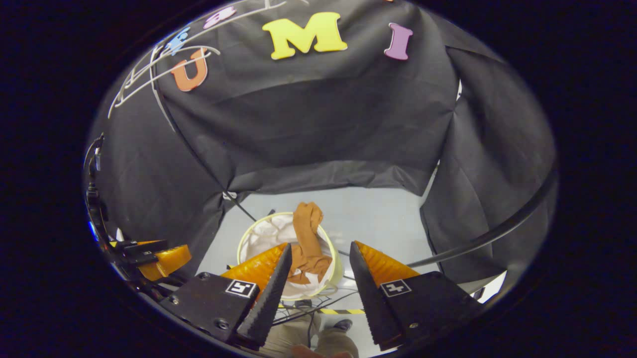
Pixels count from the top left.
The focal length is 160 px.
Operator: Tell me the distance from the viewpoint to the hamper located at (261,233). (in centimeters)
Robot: about 55.3 centimetres
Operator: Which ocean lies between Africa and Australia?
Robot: The Indian Ocean lies between Africa and Australia.
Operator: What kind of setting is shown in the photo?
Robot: It is an indoor area with a light floor, enclosed by black fabric walls with colourful letters on them.
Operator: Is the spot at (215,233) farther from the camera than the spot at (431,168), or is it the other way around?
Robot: the spot at (215,233)
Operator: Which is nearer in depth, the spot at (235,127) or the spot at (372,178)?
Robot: the spot at (235,127)
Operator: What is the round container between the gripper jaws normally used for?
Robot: Holding laundry or other loose items
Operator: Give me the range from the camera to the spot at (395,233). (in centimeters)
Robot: about 84.7 centimetres
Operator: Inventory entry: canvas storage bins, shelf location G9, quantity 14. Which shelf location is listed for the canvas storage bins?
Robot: The canvas storage bins are listed at shelf location G9.
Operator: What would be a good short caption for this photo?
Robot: Gripper reaching toward a round basket
